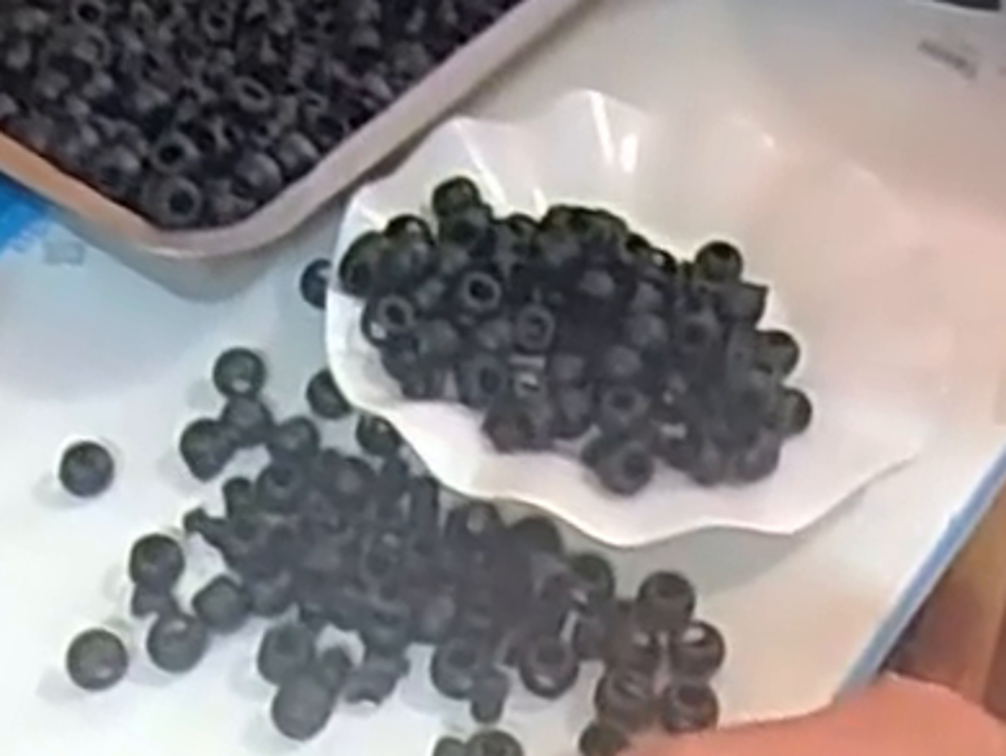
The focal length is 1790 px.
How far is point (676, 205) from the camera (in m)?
0.53
